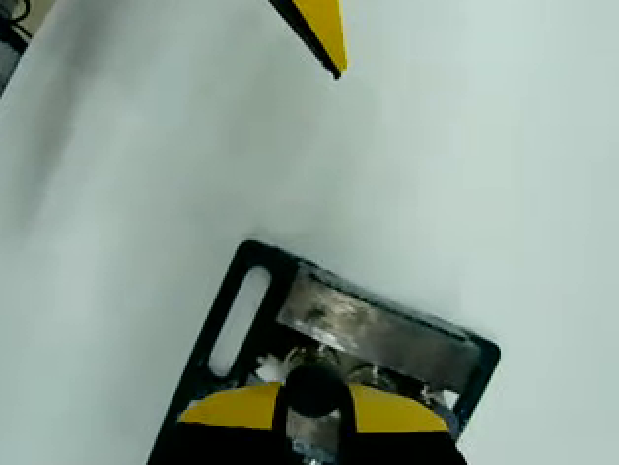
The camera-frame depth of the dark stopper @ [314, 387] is 12.2 cm.
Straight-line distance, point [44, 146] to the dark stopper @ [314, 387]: 19.1 cm.
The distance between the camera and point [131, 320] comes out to 19.3 cm.
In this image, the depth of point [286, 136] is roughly 19.5 cm.
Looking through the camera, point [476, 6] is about 19.7 cm away.
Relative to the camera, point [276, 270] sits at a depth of 18.8 cm.
